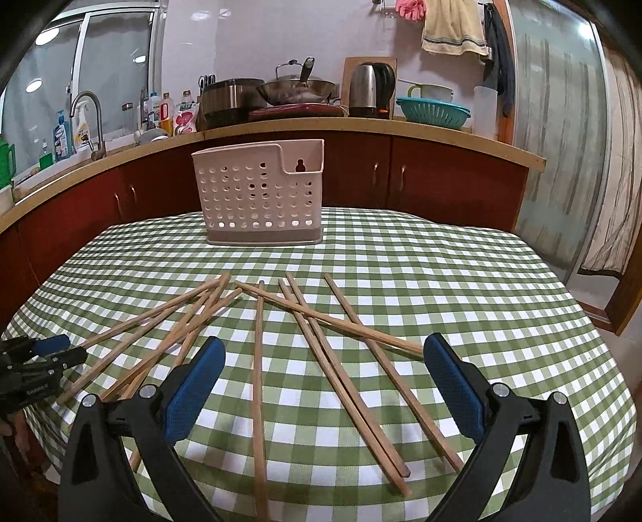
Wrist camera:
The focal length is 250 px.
- How far is it from the surface at (256, 254) over to the surface at (399, 443)?
1) 28.6 centimetres 2) 14.5 centimetres 3) 56.5 centimetres 4) 111.7 centimetres
- 1
- Which is nearest the camera out of the surface at (399, 443) and the surface at (417, 310)?
1) the surface at (417, 310) 2) the surface at (399, 443)
- 2
- Which is the closer of the two, the surface at (256, 254) or the surface at (443, 125)?
1) the surface at (256, 254) 2) the surface at (443, 125)
- 1
- Check if the surface at (444, 430) is closer to camera than the surface at (283, 212).
1) No 2) Yes
- 2
- please estimate depth for the surface at (494, 111)
1) 28.6 centimetres 2) 14.2 centimetres 3) 57.8 centimetres
- 3
